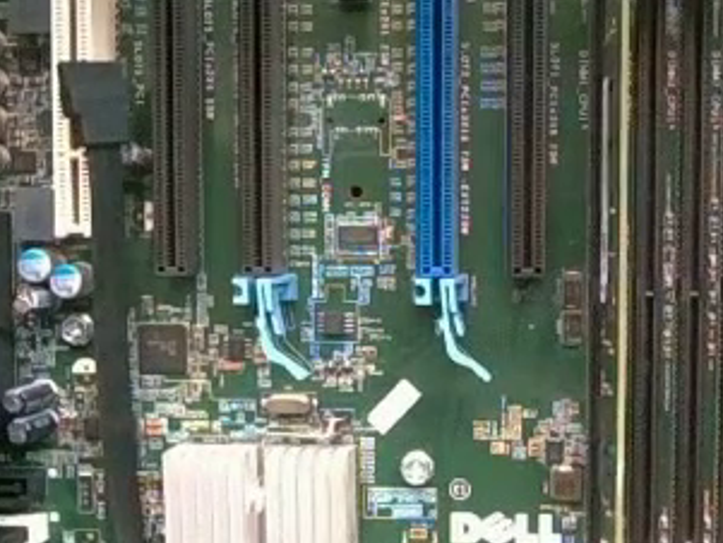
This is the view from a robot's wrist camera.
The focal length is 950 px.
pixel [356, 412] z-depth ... 9.0 in
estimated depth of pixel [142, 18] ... 9.3 in
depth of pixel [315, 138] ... 9.0 in
